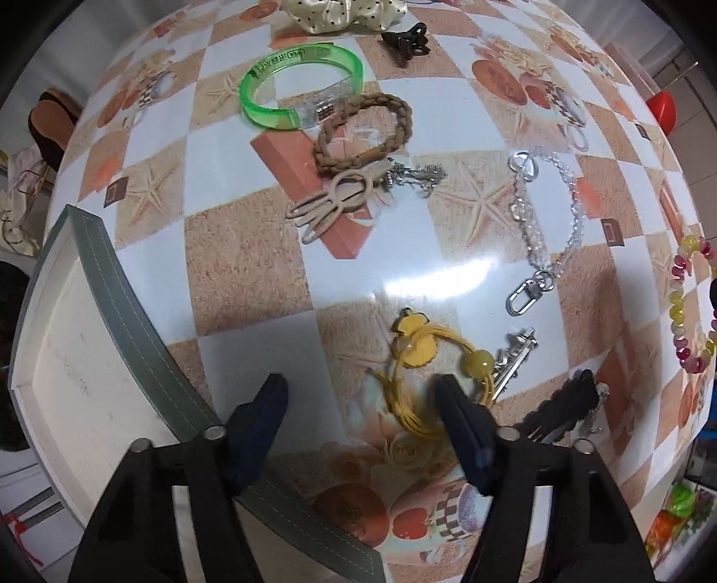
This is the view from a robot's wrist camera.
**Question:** Does the gap between the lens and the silver charm at pixel (516, 359) exceed 10 inches?
**Answer:** nope

**Question:** camera to the wooden clip at pixel (330, 204) distance pls
A rough figure will do.
**Answer:** 5 inches

**Question:** Depth estimate for the black clip at pixel (565, 404), please. A rough figure will do.
**Answer:** 5 inches

